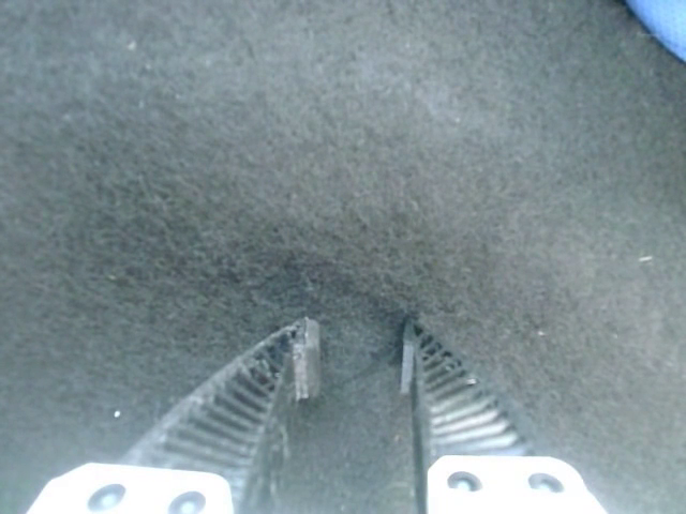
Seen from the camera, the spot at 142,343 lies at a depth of 5.0 inches.
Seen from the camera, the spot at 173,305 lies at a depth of 5.0 inches.
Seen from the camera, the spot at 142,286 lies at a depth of 5.0 inches.
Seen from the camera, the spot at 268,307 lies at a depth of 5.1 inches.
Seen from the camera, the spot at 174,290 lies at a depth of 5.0 inches.
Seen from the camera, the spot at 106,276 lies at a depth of 5.0 inches.
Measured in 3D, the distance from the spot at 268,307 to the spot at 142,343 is 1.3 inches.
